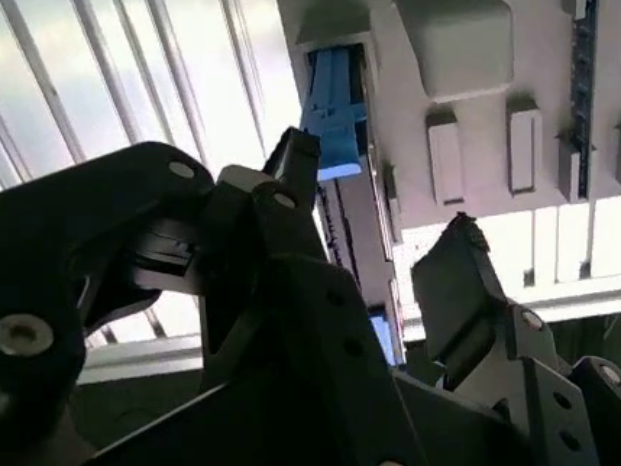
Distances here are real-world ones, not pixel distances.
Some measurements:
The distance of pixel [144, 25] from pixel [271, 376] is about 11.5 in.
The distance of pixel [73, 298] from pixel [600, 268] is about 15.9 in.
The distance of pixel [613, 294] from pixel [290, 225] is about 15.0 in.
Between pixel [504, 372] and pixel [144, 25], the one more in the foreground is pixel [504, 372].
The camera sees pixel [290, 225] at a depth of 4.2 in.
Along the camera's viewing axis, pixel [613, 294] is 16.1 in out.
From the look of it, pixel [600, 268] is 15.7 in from the camera.
